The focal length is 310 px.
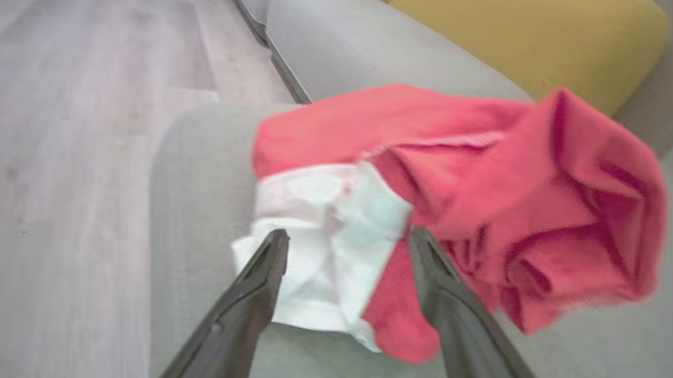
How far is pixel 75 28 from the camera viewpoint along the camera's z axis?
1.35 metres

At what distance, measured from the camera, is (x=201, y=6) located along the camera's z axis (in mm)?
2044

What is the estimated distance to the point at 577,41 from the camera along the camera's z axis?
2.825 feet

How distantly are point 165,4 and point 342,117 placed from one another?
88.45 inches

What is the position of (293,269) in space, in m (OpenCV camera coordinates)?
(-0.026, 0.051, 0.194)

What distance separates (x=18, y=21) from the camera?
128.6 centimetres

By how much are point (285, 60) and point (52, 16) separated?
44.28 inches

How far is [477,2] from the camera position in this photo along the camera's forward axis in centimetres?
115.4

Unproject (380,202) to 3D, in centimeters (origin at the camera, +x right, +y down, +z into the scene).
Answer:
(2.4, 0.7, 16.6)

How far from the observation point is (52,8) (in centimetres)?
146.8

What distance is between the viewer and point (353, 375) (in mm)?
192

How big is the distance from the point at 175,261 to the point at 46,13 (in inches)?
74.16

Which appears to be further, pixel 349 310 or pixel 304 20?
pixel 304 20

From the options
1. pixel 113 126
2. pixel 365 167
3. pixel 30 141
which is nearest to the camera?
pixel 365 167

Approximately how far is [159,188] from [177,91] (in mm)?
987

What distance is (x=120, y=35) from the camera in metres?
1.41

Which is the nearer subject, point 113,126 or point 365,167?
point 365,167
